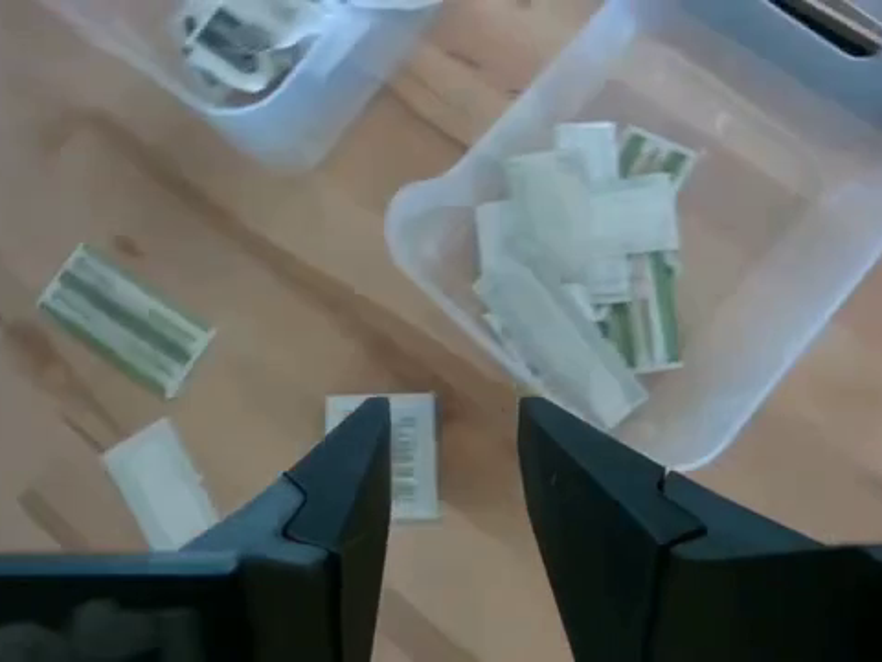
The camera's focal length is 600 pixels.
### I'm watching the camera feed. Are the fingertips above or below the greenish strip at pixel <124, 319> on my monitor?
The fingertips appear below the greenish strip at pixel <124, 319> in the image.

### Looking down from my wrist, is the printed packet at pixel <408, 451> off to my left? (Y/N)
Y

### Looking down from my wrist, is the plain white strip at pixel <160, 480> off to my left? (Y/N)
Y

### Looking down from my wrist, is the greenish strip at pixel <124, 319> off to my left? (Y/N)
Y

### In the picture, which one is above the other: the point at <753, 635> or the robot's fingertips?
In the picture, the robot's fingertips are above the point at <753, 635>.

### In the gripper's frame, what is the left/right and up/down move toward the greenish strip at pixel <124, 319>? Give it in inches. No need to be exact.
To center the greenish strip at pixel <124, 319> on the tool axis, the gripper moves 6 in left and 2 in down.

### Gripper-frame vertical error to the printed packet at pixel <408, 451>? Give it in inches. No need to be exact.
The gripper's vertical error to the printed packet at pixel <408, 451>, expressed in its own frame, is 4 in down.

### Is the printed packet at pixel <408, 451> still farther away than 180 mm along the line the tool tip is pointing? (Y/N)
N

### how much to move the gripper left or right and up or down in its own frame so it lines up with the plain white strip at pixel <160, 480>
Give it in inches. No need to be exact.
Move the gripper 5 in left and 4 in down.

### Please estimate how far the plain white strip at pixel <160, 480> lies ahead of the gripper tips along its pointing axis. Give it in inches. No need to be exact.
6 in along the approach axis.

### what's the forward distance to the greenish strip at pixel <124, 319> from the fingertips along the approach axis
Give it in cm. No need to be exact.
Still 18 cm.

